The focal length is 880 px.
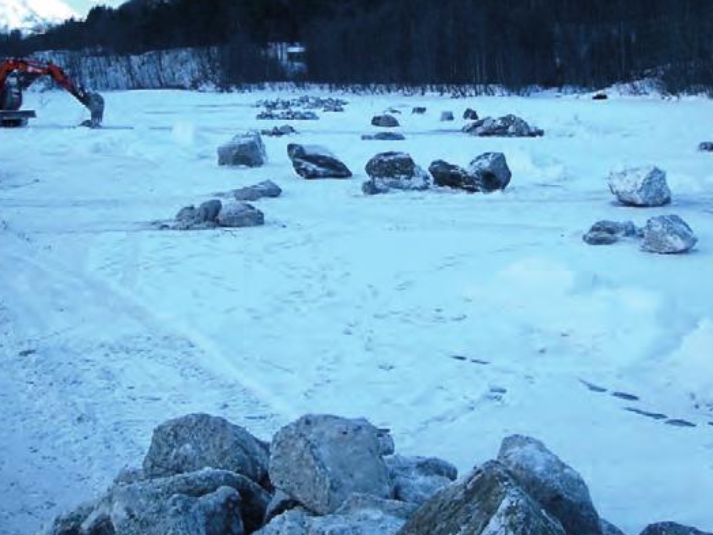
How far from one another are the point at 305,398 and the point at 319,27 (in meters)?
71.5

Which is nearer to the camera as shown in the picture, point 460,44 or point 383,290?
point 383,290

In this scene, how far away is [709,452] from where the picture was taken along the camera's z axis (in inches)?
196

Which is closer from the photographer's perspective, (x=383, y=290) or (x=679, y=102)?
(x=383, y=290)

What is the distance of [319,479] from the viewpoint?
354 cm

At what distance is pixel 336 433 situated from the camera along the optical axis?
377 cm

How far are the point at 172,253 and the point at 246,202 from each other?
3636 millimetres

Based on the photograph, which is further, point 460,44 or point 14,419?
point 460,44

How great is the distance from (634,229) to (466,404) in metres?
5.48

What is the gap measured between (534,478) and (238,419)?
2.63m

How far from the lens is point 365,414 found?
5.56 meters

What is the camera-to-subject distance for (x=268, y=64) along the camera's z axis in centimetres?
7420

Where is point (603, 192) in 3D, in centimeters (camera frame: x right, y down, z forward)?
(395, -120, 1402)

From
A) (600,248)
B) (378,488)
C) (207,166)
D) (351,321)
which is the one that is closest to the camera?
(378,488)

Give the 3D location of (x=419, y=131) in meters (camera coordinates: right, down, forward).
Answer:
(1.89, -4.07, 26.15)

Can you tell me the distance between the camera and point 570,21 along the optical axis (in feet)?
179

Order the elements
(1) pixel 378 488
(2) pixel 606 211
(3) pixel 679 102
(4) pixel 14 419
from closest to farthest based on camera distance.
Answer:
1. (1) pixel 378 488
2. (4) pixel 14 419
3. (2) pixel 606 211
4. (3) pixel 679 102

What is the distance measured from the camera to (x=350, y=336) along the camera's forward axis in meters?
7.03

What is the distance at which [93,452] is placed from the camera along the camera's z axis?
5053 millimetres

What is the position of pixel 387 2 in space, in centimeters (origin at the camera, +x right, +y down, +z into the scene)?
(262, -2272, 7462)

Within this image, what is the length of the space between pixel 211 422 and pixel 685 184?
11876 millimetres

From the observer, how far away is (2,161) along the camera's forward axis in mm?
19811

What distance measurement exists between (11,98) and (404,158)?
69.7 feet
